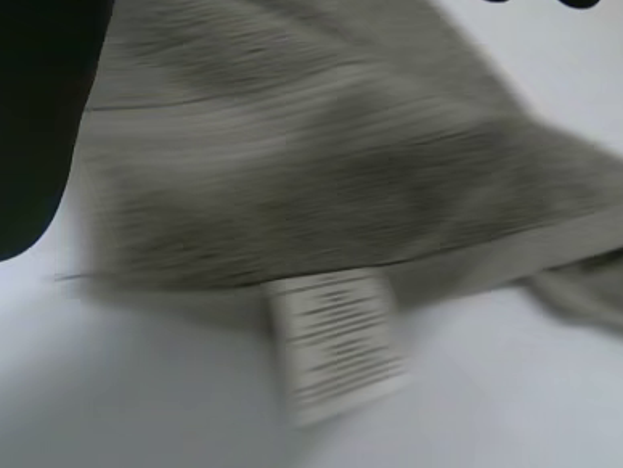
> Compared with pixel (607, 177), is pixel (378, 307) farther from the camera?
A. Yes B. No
B. No
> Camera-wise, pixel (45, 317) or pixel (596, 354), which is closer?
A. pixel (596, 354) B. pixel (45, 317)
B. pixel (45, 317)
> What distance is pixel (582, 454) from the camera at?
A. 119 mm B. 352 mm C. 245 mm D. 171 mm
C. 245 mm
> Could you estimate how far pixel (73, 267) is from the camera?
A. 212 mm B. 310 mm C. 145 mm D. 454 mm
A. 212 mm
